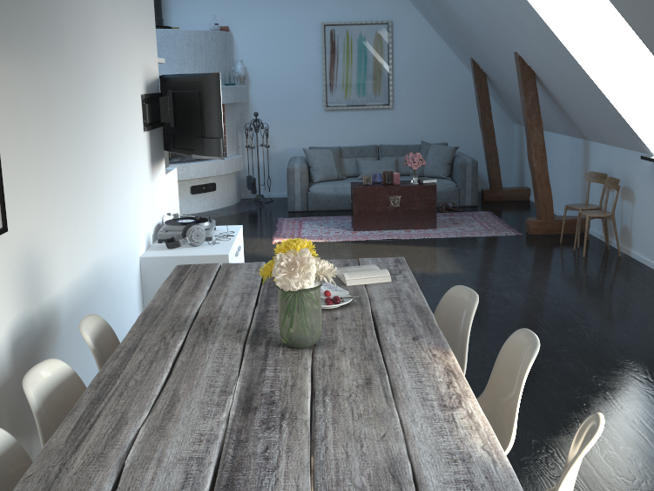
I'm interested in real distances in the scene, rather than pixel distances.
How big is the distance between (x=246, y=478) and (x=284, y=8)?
955 centimetres

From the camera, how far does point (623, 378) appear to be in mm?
4261

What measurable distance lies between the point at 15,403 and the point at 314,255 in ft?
4.66

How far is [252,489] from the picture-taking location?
5.62ft

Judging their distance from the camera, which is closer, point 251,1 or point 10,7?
point 10,7

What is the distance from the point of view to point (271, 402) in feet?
7.11

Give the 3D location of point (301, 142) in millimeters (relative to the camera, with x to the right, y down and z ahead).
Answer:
(-357, -1457, 10920)

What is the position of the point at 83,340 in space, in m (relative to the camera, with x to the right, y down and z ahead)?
(-1.24, 0.48, 3.95)

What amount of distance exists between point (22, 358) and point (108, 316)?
1300mm

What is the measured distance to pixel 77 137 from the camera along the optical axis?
395 centimetres

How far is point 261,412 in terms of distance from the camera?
211 cm

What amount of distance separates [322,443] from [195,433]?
33 centimetres

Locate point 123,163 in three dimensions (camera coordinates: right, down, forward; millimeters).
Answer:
(-1288, -518, 4872)

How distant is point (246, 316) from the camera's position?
296 centimetres

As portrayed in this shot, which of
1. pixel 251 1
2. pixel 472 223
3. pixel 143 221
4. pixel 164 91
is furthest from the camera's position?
pixel 251 1

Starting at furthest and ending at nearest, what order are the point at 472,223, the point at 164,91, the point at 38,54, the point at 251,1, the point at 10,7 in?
the point at 251,1 > the point at 472,223 > the point at 164,91 > the point at 38,54 > the point at 10,7

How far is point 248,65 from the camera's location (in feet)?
35.0

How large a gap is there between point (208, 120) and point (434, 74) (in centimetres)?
583

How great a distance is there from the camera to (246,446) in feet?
6.27

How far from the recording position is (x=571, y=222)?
316 inches

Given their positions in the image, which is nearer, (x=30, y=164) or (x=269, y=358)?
(x=269, y=358)

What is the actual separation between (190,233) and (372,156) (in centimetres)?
523

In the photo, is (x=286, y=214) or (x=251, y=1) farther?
(x=251, y=1)
